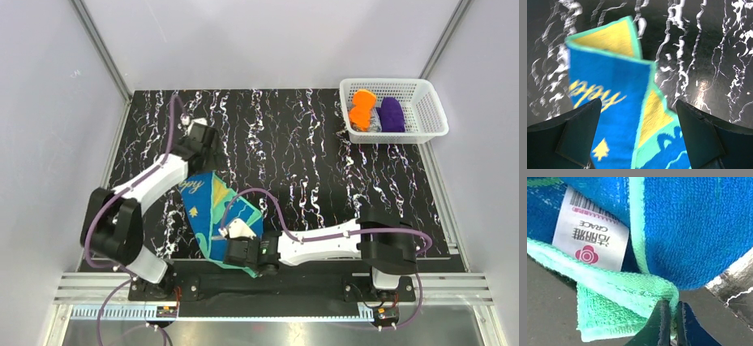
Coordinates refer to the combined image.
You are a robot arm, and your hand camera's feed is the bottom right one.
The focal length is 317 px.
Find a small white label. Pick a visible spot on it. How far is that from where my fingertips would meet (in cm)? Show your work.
Where the fingertips would meet: pixel (673, 310), depth ≈ 14.9 cm
Small white label: pixel (589, 229), depth ≈ 12.9 cm
Forward = object depth − fingertip depth = 12.9 − 14.9 = -2.0 cm
Right of the fingertips ≈ -3.4 cm
Down from the fingertips ≈ -3.5 cm
Straight-line distance = √(forward² + right² + down²) = √((-2.0)² + (-3.4)² + (-3.5)²) = 5.3 cm
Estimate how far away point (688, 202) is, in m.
0.128
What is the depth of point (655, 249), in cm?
13.3
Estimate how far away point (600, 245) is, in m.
0.130
